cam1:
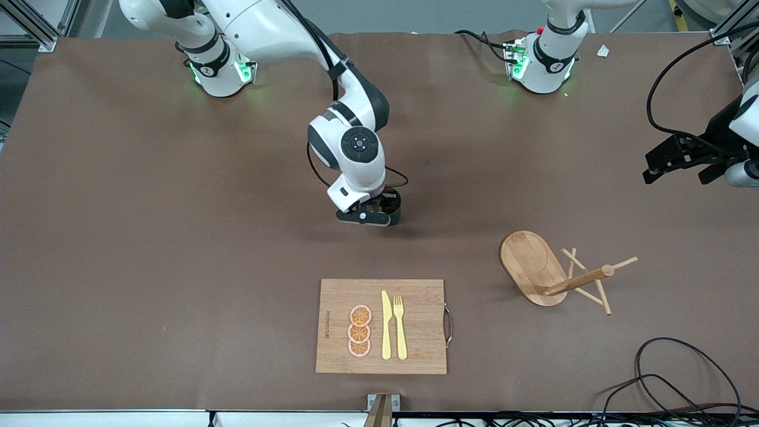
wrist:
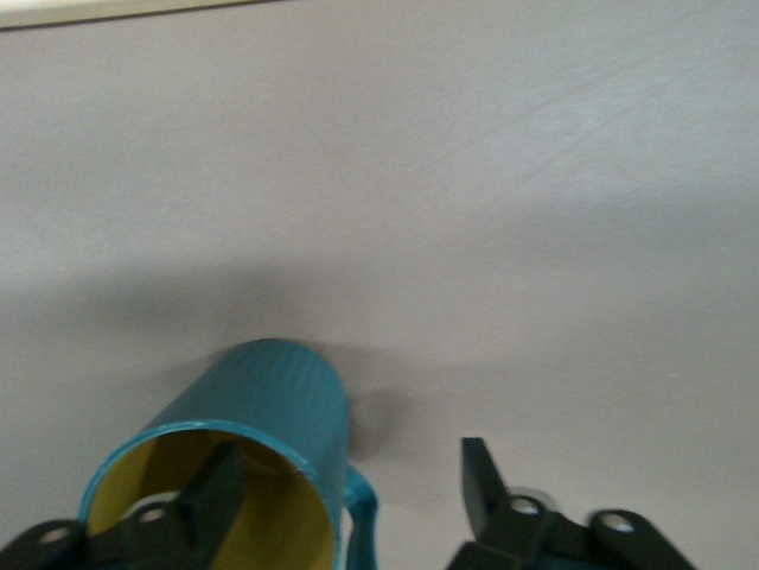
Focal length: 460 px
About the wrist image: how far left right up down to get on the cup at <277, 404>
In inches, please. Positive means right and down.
(-1.0, -0.7)
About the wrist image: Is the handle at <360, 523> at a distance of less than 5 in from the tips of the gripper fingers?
yes
